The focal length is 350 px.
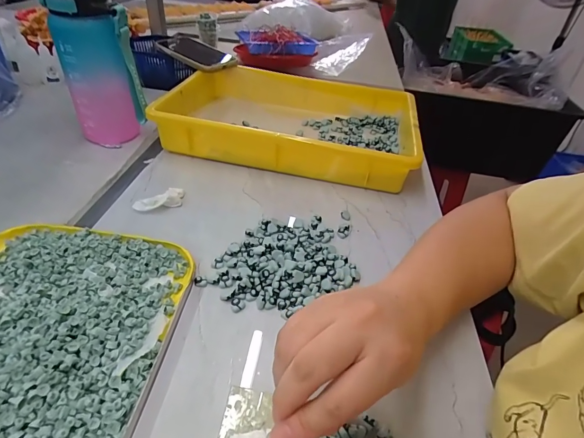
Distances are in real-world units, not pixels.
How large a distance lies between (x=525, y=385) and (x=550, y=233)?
11.9 centimetres

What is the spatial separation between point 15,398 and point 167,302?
11.7 centimetres

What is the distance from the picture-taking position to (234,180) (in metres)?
0.483

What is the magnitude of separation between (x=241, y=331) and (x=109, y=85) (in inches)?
15.01

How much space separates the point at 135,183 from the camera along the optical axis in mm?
453

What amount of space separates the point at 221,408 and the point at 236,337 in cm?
6.1

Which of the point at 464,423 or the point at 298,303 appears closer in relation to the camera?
the point at 464,423

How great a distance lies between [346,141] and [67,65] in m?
0.400

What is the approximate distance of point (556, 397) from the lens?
220 millimetres

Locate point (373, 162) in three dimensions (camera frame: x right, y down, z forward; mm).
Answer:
(102, -70, 444)

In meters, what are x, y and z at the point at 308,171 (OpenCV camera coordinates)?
(0.022, -0.064, 0.484)

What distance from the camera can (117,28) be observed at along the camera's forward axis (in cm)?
43.8

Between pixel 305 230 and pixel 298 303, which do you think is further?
pixel 305 230

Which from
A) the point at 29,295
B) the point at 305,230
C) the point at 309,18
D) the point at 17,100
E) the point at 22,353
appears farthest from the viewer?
the point at 309,18

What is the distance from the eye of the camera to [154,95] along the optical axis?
71.2cm

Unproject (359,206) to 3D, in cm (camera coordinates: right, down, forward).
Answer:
(8.7, -1.5, 45.5)

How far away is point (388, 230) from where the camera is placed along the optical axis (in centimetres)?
42.3

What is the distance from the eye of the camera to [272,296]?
1.072 feet

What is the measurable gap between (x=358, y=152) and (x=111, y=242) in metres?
0.295

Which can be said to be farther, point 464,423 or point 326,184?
point 326,184

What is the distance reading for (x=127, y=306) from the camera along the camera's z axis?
299mm

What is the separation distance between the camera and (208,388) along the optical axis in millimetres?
262

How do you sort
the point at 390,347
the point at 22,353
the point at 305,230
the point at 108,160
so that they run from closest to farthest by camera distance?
the point at 390,347 → the point at 22,353 → the point at 305,230 → the point at 108,160
